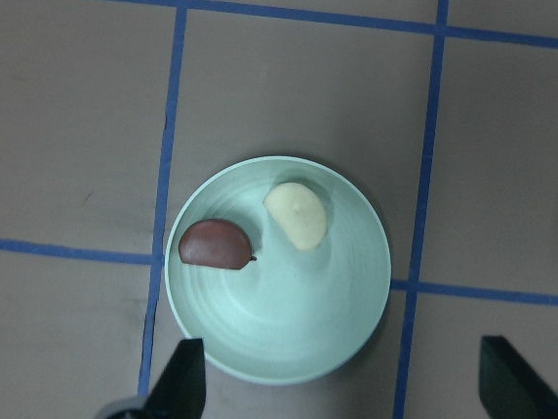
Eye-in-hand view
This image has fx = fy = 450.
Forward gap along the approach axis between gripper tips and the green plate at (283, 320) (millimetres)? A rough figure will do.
256

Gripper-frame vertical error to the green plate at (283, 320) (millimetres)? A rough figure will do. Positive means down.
97

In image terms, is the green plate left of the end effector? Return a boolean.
true

